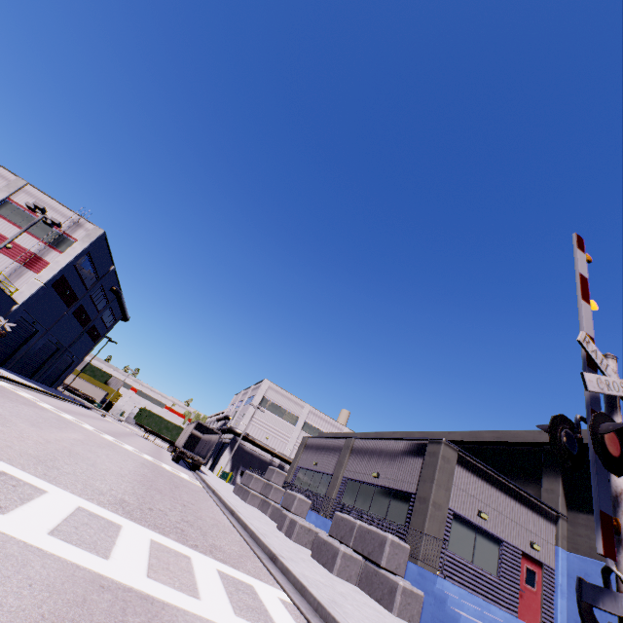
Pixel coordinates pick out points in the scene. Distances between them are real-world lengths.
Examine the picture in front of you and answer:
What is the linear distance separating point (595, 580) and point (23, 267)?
44.2 m

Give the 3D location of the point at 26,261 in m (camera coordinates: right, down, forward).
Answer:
(-25.67, -4.52, 28.08)

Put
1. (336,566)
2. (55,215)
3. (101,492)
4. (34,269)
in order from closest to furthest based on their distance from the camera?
(101,492) → (336,566) → (34,269) → (55,215)

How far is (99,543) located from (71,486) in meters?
2.70

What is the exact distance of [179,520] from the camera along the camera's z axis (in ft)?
27.3

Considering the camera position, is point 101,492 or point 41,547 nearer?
point 41,547

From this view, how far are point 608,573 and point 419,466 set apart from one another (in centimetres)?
1252

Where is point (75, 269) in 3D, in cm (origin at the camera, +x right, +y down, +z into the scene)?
(-2403, -431, 3170)

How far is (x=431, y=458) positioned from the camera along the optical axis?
14.4m

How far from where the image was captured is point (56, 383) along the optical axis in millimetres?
44875

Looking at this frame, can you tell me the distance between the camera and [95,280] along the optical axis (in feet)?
122

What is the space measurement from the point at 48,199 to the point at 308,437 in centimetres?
3442

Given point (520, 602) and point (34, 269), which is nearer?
point (520, 602)

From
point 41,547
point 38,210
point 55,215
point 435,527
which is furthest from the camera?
point 55,215

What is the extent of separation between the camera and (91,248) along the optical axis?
31.6 m

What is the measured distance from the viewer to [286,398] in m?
50.6

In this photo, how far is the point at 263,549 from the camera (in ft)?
31.5

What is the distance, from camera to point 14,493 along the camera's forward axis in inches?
184

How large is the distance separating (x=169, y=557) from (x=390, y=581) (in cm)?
774

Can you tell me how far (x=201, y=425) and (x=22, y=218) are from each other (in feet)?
86.5

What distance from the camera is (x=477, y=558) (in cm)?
1352

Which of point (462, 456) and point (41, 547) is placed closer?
point (41, 547)

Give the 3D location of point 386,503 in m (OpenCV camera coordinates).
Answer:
(3.80, 9.67, 15.67)
